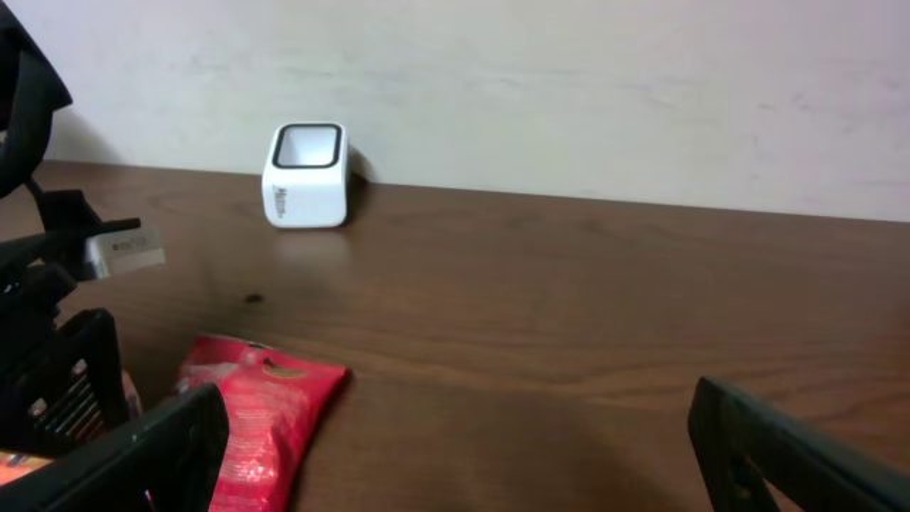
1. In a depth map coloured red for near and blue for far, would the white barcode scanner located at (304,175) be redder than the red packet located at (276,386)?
no
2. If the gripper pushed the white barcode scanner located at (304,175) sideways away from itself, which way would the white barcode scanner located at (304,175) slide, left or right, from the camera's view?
left
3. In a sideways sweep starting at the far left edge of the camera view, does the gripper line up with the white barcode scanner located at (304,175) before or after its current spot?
before
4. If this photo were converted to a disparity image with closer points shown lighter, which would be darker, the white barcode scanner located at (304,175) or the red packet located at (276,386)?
the white barcode scanner
